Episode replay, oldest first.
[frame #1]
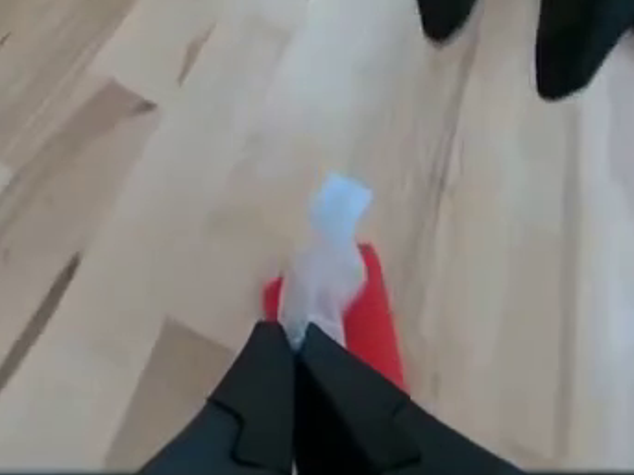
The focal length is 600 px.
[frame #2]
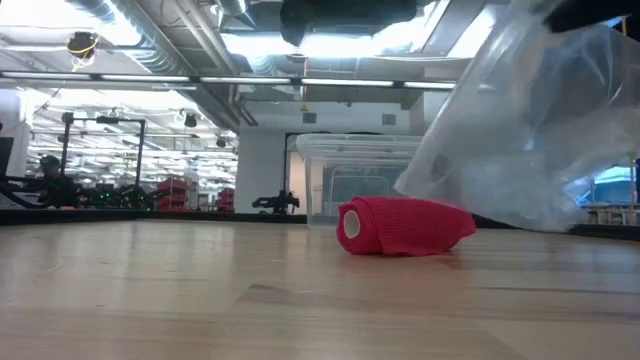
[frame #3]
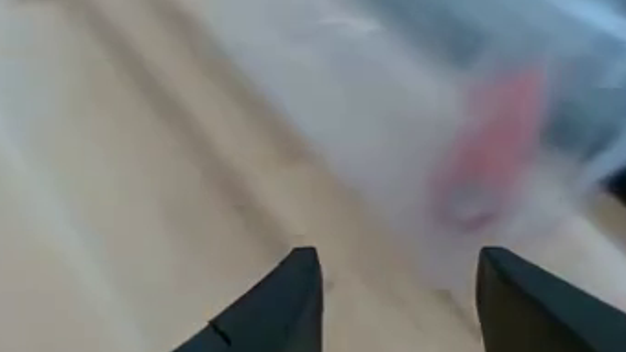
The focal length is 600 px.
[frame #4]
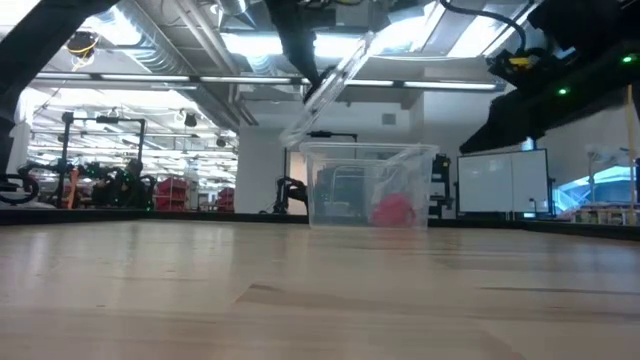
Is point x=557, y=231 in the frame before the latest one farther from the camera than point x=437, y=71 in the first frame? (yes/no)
No
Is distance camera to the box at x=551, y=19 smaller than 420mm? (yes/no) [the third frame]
Yes
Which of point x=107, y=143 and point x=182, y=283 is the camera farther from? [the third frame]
Point x=107, y=143
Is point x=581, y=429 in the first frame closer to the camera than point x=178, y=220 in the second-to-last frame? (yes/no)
No
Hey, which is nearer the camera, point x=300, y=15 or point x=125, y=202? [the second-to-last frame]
Point x=125, y=202
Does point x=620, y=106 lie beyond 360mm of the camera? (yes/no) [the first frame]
Yes
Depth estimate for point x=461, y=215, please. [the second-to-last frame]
293mm
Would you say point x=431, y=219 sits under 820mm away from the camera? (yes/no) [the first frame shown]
Yes
